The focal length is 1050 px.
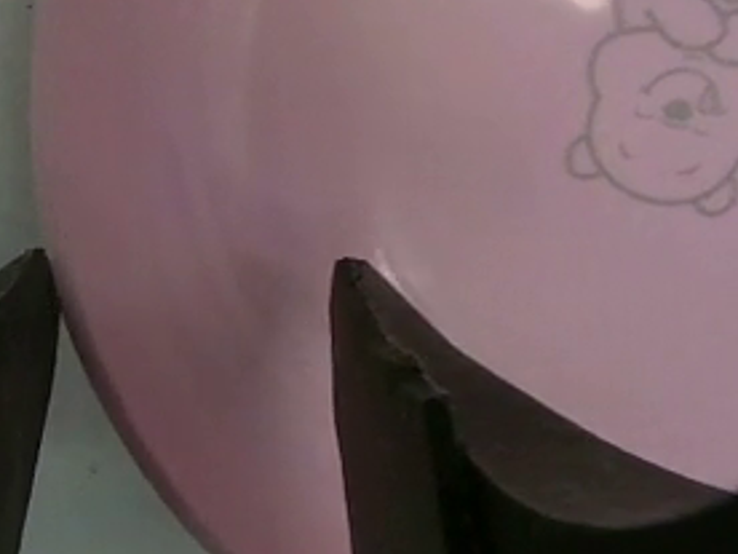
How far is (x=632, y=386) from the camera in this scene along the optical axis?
184mm

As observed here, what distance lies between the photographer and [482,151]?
16.3cm

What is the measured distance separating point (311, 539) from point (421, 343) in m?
0.065

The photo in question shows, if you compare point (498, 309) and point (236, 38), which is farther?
point (498, 309)

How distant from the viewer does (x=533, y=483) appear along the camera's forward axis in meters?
0.078

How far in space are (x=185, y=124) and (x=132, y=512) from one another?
7.2 centimetres

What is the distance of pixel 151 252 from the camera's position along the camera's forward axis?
0.147 meters

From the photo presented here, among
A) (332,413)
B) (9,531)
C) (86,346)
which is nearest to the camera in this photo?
(9,531)

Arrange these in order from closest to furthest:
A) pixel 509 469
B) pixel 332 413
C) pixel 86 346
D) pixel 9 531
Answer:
pixel 509 469 → pixel 9 531 → pixel 86 346 → pixel 332 413

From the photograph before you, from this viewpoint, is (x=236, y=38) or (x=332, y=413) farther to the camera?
(x=332, y=413)

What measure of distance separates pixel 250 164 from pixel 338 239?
0.061ft

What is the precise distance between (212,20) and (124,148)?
2.2cm

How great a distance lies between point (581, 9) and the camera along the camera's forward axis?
0.159 meters

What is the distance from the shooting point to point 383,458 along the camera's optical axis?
110 mm

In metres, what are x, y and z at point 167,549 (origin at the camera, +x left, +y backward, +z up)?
(0.036, -0.185, -0.047)

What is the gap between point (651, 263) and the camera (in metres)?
0.177

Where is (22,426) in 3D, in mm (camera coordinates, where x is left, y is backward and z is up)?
(42, -125, -18)

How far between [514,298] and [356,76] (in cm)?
4.5

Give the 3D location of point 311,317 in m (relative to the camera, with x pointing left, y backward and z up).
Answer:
(0.009, -0.166, -0.006)

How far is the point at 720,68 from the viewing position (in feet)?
0.553

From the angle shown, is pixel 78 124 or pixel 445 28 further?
pixel 445 28

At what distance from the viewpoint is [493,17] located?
0.512ft
